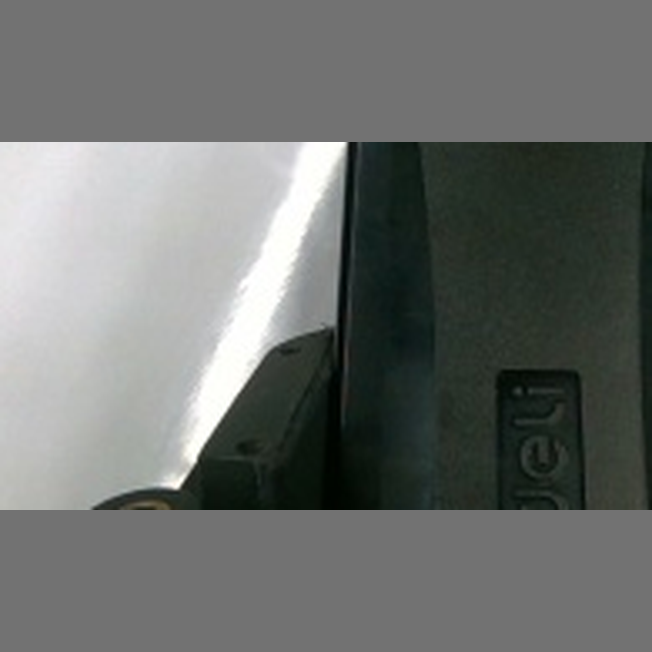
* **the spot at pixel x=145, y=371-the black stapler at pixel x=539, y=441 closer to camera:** the black stapler at pixel x=539, y=441
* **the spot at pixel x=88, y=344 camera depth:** 13.0 cm
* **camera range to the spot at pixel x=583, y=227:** 8.1 cm
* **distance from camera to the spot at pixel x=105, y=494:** 12.1 cm
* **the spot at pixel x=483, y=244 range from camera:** 8.2 cm
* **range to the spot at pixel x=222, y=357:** 12.4 cm
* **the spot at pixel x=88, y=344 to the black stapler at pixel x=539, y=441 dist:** 8.3 cm
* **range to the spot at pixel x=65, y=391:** 12.8 cm
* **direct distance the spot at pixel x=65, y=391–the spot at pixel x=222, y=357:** 2.6 cm
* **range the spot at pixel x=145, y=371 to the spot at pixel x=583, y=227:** 7.6 cm
